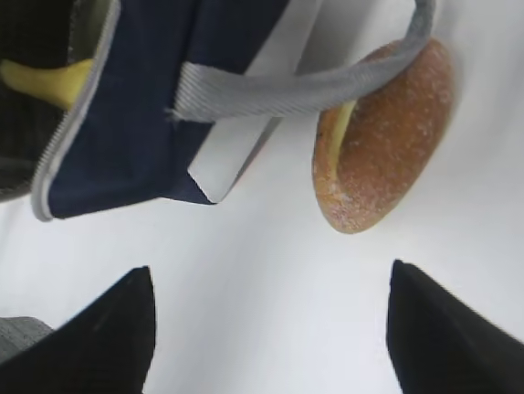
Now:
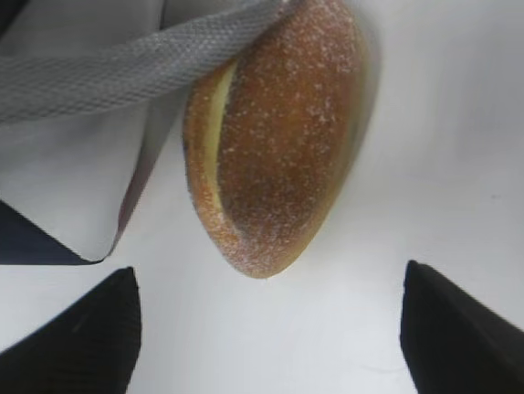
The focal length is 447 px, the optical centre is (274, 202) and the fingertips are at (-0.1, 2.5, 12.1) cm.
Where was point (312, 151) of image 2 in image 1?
[413, 153]
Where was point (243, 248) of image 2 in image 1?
[344, 210]
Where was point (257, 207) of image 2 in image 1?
[367, 184]
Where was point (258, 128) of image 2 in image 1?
[379, 131]
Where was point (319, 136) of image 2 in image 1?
[420, 144]
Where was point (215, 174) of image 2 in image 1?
[338, 156]
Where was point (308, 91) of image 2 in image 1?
[418, 113]
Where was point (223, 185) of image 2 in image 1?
[344, 165]
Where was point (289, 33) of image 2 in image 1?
[411, 70]
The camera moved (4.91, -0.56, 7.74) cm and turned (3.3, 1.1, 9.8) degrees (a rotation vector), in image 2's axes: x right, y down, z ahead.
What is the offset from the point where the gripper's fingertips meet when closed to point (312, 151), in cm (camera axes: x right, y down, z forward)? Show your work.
In image 1: (413, 153)
Lens distortion: small
Corrected for the turn = (413, 153) rotated by (-3.3, -1.1, -9.8) degrees = (395, 157)
Parallax in x = 395 − 312 = 83 px
Pixels from centre = 395 − 274 = 121 px
Depth = (focal length × move right − pixels from centre × move ahead) ÷ parallax = (447 × 4.91 − 121 × 7.74) ÷ 83 = (2194.77 − 936.54) ÷ 83 = 1258.23 ÷ 83 = 15.2 cm
Right of the camera = (x − centre x) × depth ÷ focal length = (312 − 274) × 15.2 ÷ 447 = 1.3 cm
Down from the camera = (y − centre y) × depth ÷ focal length = (151 − 202) × 15.2 ÷ 447 = -1.7 cm
From the fingertips = (right, down, depth) − fingertips = (1.3, -1.7, 15.2) − (-0.1, 2.5, 12.1) = (1.4, -4.2, 3.1) cm
Is that point where the fingertips would close? no
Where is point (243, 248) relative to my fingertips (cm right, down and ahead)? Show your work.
In image 1: (344, 210)
Lens distortion: small
Corrected for the turn = (344, 210) rotated by (-3.3, -1.1, -9.8) degrees = (338, 224)
Parallax in x = 338 − 243 = 95 px
Pixels from centre = 338 − 274 = 64 px
Depth = (focal length × move right − pixels from centre × move ahead) ÷ parallax = (447 × 4.91 − 64 × 7.74) ÷ 95 = (2194.77 − 495.36) ÷ 95 = 1699.41 ÷ 95 = 17.9 cm
Right of the camera = (x − centre x) × depth ÷ focal length = (243 − 274) × 17.9 ÷ 447 = -1.2 cm
Down from the camera = (y − centre y) × depth ÷ focal length = (248 − 202) × 17.9 ÷ 447 = 1.8 cm
From the fingertips = (right, down, depth) − fingertips = (-1.2, 1.8, 17.9) − (-0.1, 2.5, 12.1) = (-1.1, -0.7, 5.8) cm
Is that point where the fingertips would close? no
